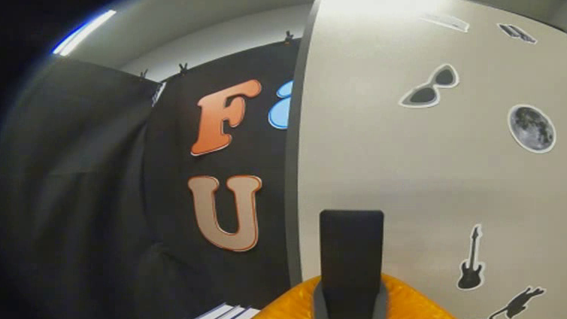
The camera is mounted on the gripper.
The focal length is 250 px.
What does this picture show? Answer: A wide-angle view shows a pale panel with stickers on it, a dark upright piece and something orange at the bottom, and a black curtain with large coloured letters behind.
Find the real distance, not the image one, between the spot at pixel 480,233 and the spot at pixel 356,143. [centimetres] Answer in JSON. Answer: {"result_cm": 12.2}
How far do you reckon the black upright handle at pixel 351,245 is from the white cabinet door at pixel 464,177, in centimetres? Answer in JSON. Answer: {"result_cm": 10.5}
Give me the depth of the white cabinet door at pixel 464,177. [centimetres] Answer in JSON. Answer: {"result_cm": 14.0}
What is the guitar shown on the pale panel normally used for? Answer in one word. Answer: Music
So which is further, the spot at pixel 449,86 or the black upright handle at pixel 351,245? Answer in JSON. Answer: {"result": "spot at pixel 449,86"}
